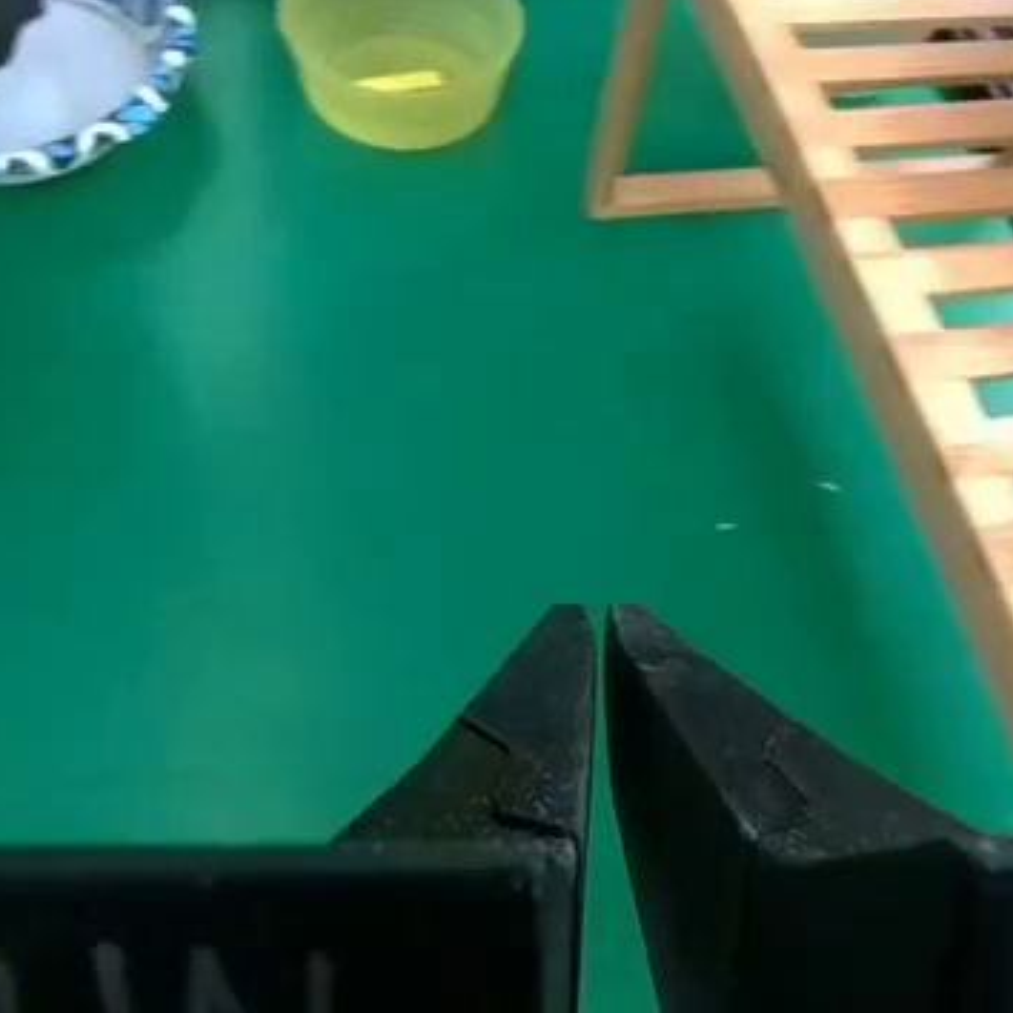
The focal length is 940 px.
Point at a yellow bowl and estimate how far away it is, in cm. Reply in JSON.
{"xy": [402, 47], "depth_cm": 50.4}
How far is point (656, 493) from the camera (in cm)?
40.4
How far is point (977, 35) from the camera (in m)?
0.311
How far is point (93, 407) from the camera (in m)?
0.395
